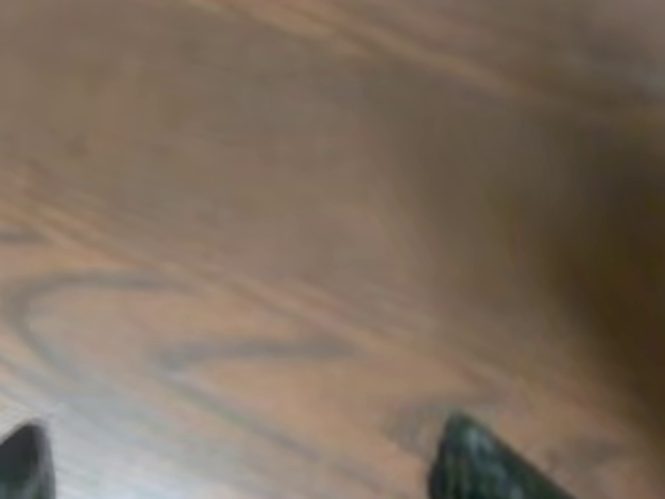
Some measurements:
Measured from the camera, the closer of pixel (514, 472) and pixel (175, 135) is pixel (514, 472).
The distance from the camera to pixel (239, 58) comes out to 17.4 inches.
Seen from the camera, pixel (354, 43) lies further off than pixel (222, 414) by about 2.6 inches.
